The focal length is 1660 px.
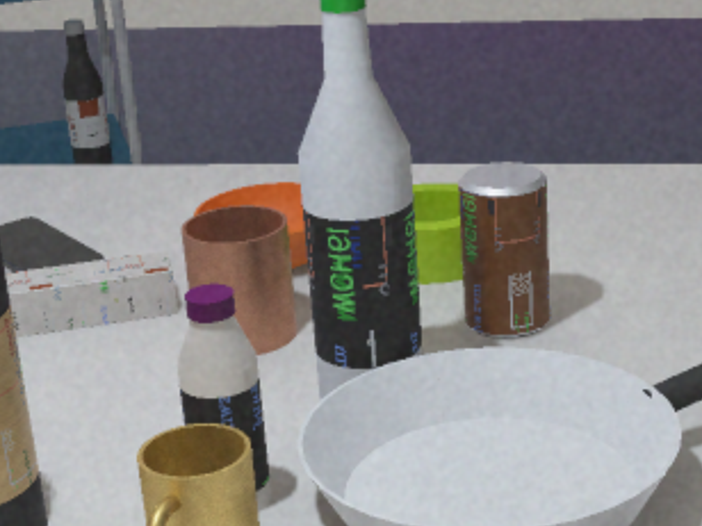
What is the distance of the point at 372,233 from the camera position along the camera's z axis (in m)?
1.110

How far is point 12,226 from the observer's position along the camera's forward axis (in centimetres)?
154.7

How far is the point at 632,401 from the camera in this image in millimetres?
1089

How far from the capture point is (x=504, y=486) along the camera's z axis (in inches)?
41.64

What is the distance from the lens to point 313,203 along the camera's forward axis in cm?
111.5

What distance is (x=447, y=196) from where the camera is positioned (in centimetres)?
144.1

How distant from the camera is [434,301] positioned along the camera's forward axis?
1341 mm

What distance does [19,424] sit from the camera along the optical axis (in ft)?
3.323

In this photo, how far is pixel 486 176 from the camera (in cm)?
124.7
